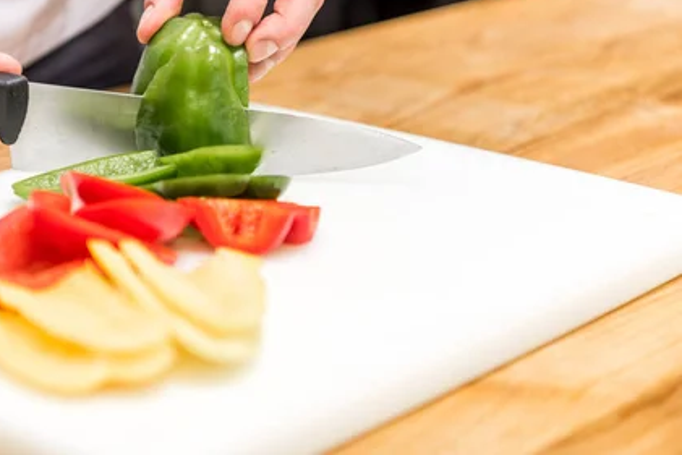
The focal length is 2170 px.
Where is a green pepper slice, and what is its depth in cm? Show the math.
Position in the image: (104, 169)
Endpoints: (13, 185), (172, 165)
Apparent size = sqrt((172 - 13)**2 + (185 - 165)**2) = 160 px
True size ~ 10.0 cm
Distance from the camera = focal length * true size / apparent size = 2170 * 10.0 / 160 = 135.6 cm
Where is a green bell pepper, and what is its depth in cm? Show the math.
Position in the image: (191, 88)
Endpoints: (185, 151), (198, 13)
Apparent size = sqrt((198 - 185)**2 + (151 - 13)**2) = 139 px
True size ~ 8.8 cm
Distance from the camera = focal length * true size / apparent size = 2170 * 8.8 / 139 = 137.4 cm
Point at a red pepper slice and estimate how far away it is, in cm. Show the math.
Position in the image: (78, 235)
Endpoints: (34, 225), (175, 255)
Apparent size = sqrt((175 - 34)**2 + (255 - 225)**2) = 144 px
True size ~ 7.9 cm
Distance from the camera = focal length * true size / apparent size = 2170 * 7.9 / 144 = 119.0 cm
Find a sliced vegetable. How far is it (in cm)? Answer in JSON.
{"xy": [59, 357], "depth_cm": 109.2}
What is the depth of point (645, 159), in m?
1.493
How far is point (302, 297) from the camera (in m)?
1.205
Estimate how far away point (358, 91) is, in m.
1.678
